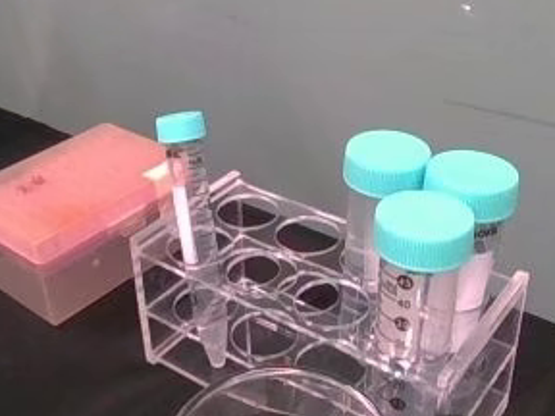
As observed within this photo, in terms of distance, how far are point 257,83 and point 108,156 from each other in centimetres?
40.6

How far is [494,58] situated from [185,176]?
410 mm

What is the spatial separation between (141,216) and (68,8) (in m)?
0.644

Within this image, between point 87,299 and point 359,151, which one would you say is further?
point 87,299

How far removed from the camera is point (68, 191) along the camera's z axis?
424 mm

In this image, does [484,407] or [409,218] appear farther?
[484,407]

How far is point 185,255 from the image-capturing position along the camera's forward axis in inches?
13.92

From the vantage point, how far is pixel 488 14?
0.648 metres

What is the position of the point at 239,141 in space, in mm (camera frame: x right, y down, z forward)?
(-45, -79, 898)

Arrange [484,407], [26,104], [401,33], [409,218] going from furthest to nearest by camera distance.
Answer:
[26,104] → [401,33] → [484,407] → [409,218]

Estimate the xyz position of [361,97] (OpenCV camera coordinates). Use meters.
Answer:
(0.083, -0.112, 0.765)

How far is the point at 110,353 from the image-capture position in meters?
0.391

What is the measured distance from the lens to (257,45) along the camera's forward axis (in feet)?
2.670

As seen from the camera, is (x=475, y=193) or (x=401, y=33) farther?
(x=401, y=33)

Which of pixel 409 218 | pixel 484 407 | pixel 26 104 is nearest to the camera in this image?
pixel 409 218

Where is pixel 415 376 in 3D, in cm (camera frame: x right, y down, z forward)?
(5.1, 6.2, 28.9)

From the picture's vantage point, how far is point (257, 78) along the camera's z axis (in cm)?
83.6

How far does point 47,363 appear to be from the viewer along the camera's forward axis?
0.386 metres

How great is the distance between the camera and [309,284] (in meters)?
0.407

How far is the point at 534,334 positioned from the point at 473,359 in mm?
109

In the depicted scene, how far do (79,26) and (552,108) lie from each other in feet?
2.002

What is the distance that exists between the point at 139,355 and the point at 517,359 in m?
0.187

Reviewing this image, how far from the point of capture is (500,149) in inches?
27.64
